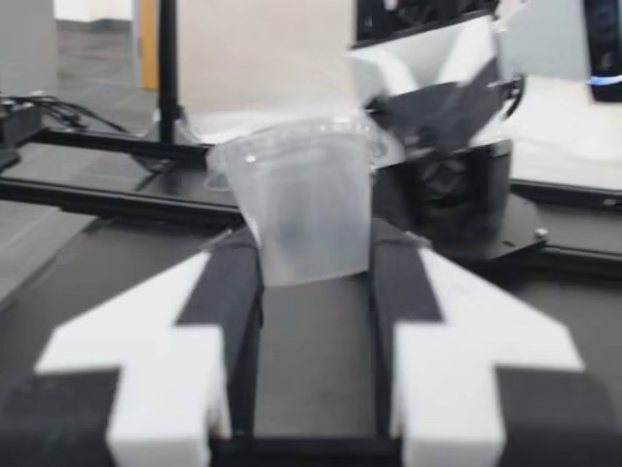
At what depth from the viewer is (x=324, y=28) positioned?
2.653 ft

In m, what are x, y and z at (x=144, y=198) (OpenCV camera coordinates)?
(-0.166, -0.044, 0.626)

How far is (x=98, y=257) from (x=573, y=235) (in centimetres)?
47.2

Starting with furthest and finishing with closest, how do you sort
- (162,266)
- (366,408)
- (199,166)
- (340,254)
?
1. (199,166)
2. (162,266)
3. (366,408)
4. (340,254)

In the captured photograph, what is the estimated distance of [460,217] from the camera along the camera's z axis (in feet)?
1.792

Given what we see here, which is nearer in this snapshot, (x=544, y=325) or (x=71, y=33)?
(x=544, y=325)

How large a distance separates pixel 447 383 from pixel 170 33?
717 mm

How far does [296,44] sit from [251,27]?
0.207 ft

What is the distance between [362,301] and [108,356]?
0.439 meters

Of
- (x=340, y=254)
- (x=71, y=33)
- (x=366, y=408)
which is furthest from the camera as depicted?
(x=71, y=33)

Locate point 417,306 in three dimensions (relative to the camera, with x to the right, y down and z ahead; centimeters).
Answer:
(1.4, 0.8, 7.8)

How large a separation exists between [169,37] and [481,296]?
2.300 feet

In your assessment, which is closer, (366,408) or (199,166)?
(366,408)

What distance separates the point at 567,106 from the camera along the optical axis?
0.893 m

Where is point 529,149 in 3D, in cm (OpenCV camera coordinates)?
(31.9, -13.4, 89.3)

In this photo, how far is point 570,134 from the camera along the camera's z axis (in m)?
0.887

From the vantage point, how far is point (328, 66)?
830mm

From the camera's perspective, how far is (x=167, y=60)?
0.727 m

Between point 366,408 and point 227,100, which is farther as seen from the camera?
point 227,100

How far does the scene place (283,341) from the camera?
0.442 m

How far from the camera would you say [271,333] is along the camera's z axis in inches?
17.77

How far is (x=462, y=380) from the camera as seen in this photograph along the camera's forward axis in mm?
63

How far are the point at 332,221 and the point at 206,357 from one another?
0.162 feet
